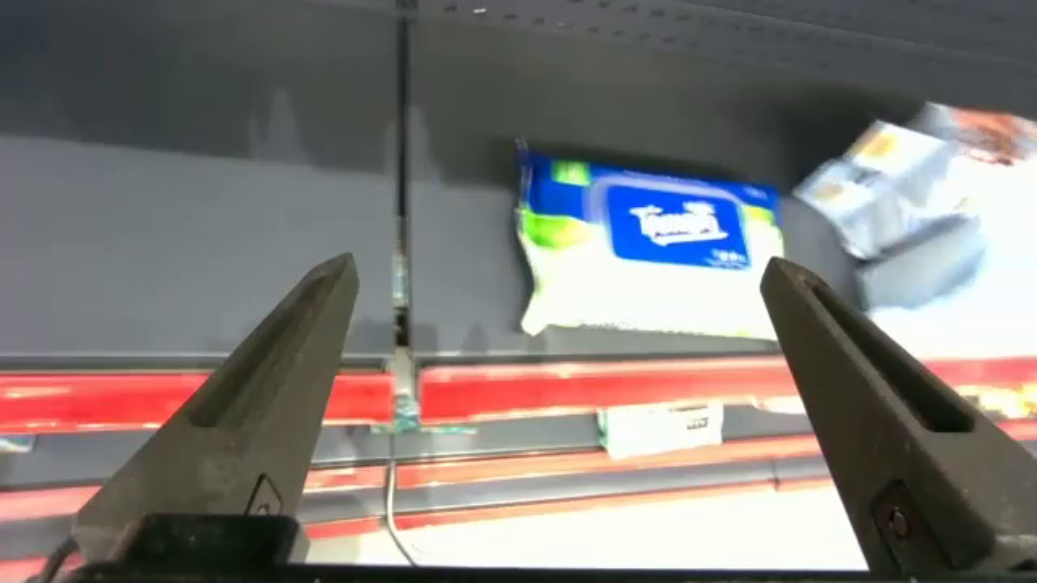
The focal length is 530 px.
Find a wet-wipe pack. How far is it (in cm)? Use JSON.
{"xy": [650, 245], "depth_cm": 32.7}
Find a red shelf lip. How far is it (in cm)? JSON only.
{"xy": [76, 402], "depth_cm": 26.9}
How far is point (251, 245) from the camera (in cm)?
31.6
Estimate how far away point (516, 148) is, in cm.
39.7
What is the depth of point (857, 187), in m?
0.412
